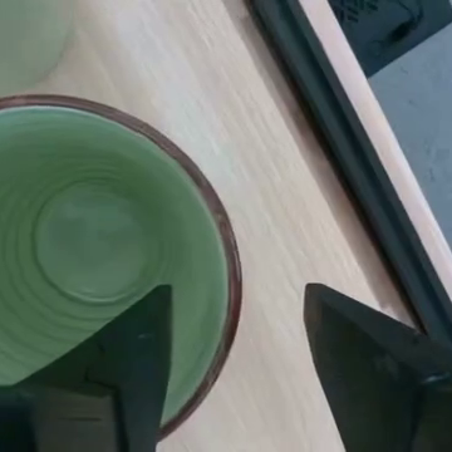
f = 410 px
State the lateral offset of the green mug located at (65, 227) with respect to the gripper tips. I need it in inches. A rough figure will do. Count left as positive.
+3
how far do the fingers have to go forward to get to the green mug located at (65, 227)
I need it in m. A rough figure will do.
0.08
